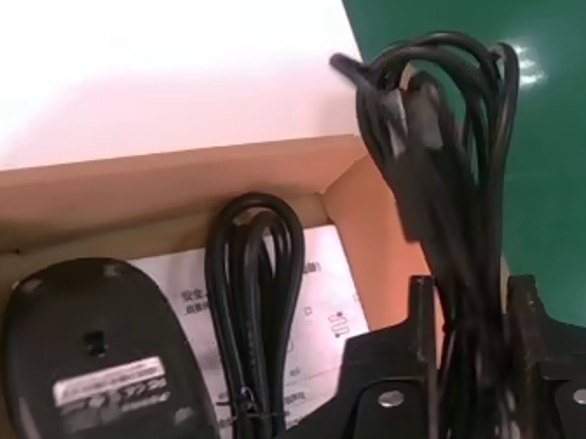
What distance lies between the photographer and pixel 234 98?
396 millimetres

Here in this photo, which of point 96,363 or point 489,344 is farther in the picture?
point 96,363

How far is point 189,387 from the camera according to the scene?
11.80 inches

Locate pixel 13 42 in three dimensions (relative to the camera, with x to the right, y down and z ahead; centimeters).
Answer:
(-11.4, -7.2, 35.0)

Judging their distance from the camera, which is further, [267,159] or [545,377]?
[267,159]

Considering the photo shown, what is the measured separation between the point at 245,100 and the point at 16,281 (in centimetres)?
14.6

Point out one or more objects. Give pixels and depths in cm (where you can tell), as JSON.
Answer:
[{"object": "black mouse", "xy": [102, 382], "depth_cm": 28.7}, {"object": "coiled black cable", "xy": [447, 129]}]

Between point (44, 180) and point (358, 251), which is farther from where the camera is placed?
point (358, 251)

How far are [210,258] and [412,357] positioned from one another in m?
0.23

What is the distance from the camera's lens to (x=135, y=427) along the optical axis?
0.28 m

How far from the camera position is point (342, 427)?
10.6cm

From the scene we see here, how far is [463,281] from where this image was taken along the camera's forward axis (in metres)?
0.14

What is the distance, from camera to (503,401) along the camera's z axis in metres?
0.14

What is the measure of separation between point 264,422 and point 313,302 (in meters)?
0.07

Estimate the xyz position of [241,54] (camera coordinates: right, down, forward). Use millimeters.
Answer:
(-24, -83, 408)

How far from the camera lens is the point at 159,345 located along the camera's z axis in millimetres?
302

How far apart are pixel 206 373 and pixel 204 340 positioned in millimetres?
14

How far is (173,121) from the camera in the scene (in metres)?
0.37
